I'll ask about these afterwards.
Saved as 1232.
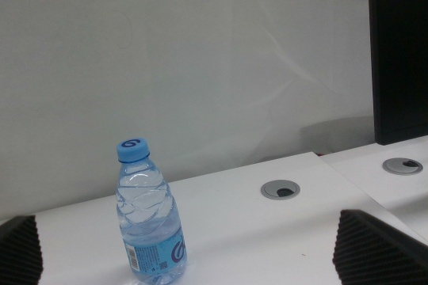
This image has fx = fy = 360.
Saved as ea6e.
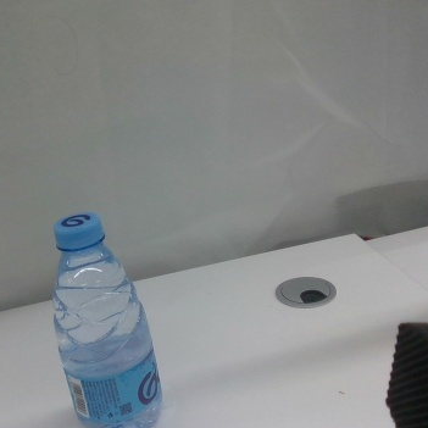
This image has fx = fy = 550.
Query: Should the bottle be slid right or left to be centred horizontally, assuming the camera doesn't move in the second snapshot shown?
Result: right
